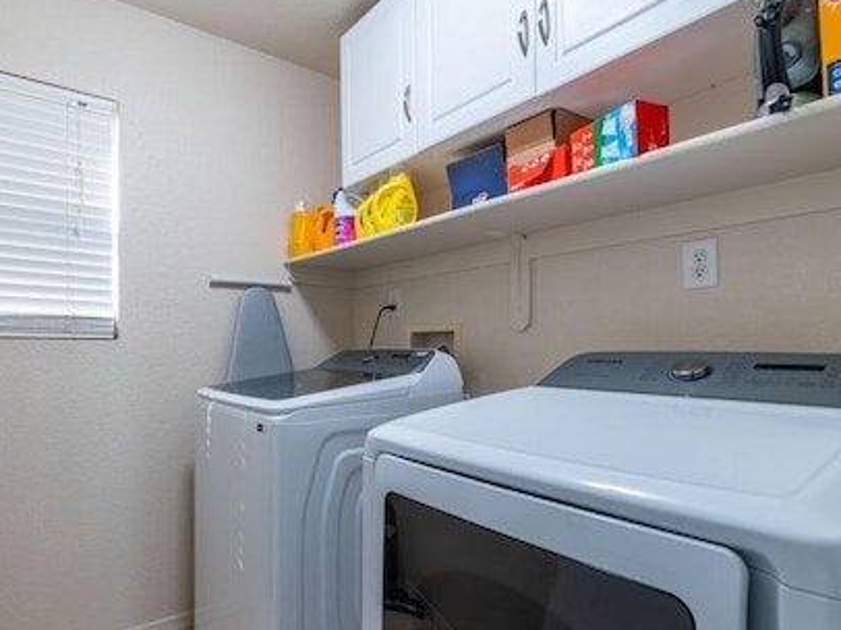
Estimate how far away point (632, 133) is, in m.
1.167
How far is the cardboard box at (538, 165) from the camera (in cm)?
137.5
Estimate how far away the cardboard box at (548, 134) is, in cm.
141.4
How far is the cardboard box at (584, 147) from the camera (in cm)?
126.9
